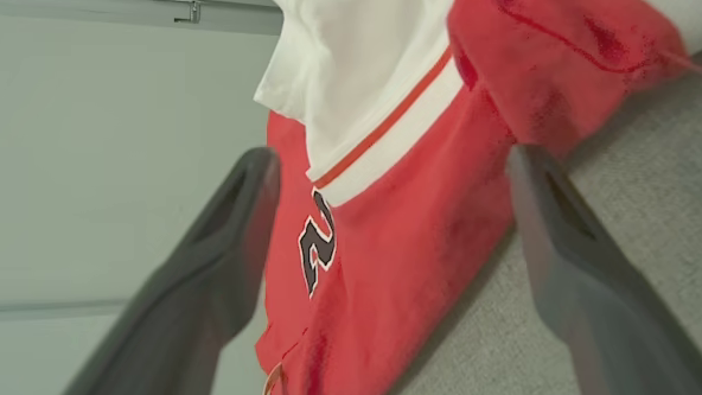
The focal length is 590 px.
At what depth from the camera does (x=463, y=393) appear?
216mm

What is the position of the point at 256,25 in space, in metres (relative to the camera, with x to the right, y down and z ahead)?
(-0.137, -0.252, 0.841)

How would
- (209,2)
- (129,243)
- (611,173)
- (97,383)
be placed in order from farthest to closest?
(129,243)
(209,2)
(611,173)
(97,383)

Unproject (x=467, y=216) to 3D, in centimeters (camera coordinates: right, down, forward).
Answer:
(3.3, 0.5, 16.3)

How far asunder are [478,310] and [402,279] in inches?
1.04

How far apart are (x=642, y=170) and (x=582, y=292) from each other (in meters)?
0.059

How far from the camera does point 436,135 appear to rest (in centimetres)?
16.2

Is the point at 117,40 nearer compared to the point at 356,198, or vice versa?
the point at 356,198

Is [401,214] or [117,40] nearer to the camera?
[401,214]

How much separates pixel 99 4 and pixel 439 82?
747 millimetres

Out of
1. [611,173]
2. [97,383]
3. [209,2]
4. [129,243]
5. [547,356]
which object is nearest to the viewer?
[97,383]

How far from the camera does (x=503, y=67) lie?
0.370ft

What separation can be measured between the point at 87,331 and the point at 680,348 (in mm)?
1483

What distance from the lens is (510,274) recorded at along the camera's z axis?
0.176 metres

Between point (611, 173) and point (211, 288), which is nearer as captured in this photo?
point (211, 288)

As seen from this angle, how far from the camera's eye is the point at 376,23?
17.6cm

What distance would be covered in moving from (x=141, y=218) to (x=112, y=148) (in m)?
0.211

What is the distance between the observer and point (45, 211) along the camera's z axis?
1.096 meters

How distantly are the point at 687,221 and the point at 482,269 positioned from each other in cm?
8.1

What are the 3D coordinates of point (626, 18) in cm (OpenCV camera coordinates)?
(4.9, -3.1, 9.8)

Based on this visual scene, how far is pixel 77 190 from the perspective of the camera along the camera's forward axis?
1.068 m

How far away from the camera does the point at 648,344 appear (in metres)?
0.070

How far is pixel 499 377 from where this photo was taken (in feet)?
0.630
